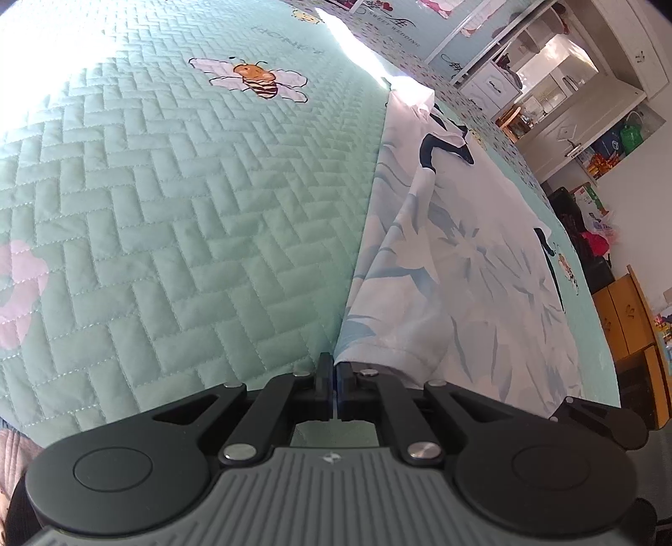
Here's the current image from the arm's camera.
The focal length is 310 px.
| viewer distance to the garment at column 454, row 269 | 27.8 cm |
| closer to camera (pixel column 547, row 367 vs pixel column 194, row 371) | pixel column 194, row 371 |
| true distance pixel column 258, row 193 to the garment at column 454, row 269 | 18.9 cm |
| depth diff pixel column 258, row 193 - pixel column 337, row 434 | 5.0 cm |
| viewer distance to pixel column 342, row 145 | 28.5 cm |
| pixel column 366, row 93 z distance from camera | 41.8 cm |
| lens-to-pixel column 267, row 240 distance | 18.0 cm |
